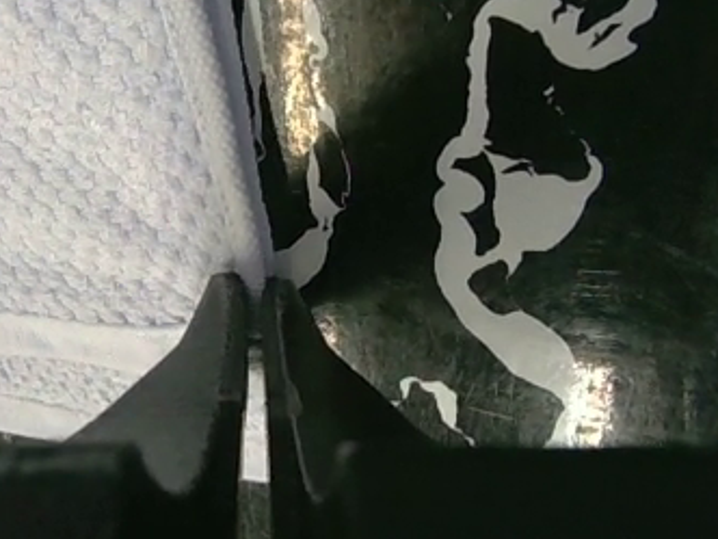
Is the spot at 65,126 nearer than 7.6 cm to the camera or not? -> No.
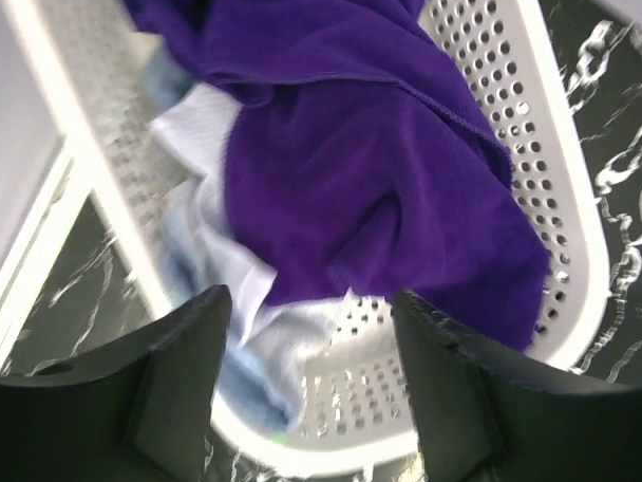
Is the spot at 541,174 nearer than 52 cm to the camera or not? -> Yes.
